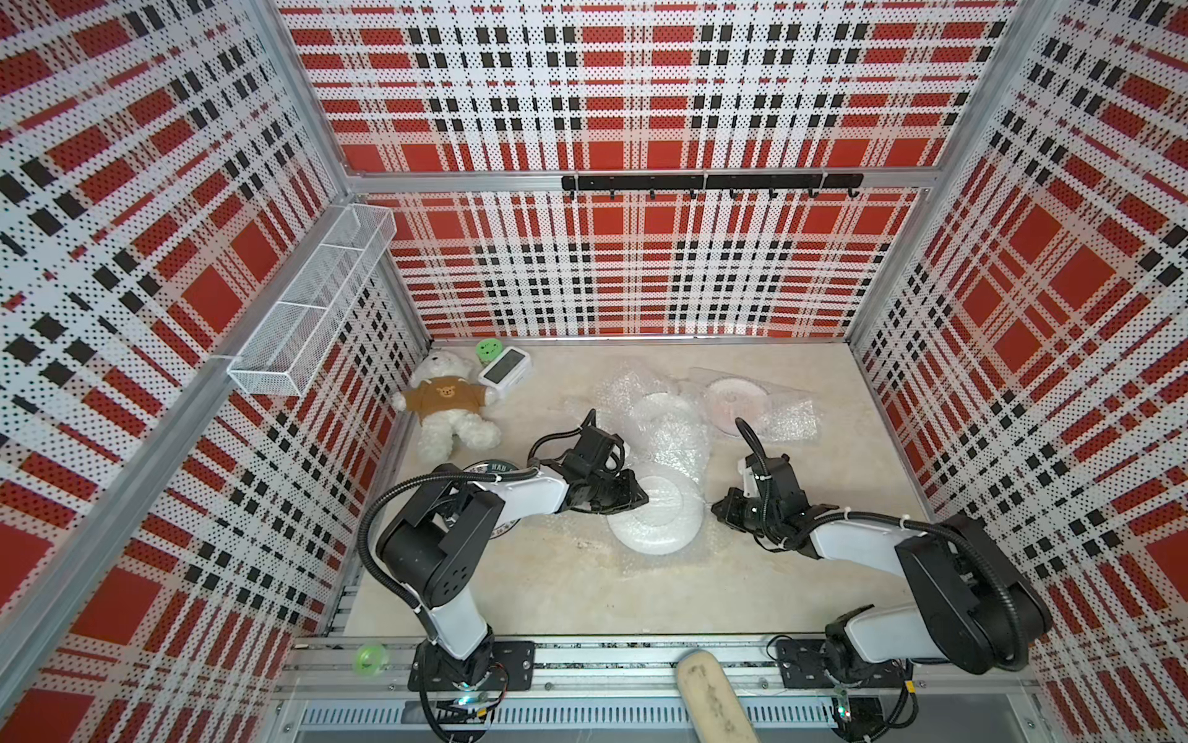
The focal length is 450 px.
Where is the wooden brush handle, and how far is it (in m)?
(716, 711), 0.672 m
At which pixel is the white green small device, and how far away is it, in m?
(500, 375), 1.100 m
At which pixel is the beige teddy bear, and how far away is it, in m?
(451, 404), 1.024 m
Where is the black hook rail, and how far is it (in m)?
(651, 186), 0.901 m
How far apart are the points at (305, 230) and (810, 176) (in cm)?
95.9
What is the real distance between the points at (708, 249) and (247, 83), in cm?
88.5
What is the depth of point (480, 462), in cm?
96.9
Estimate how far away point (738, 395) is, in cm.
110.3
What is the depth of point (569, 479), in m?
0.684
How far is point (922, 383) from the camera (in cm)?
101.0
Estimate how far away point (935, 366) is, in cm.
95.9
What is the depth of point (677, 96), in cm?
81.2
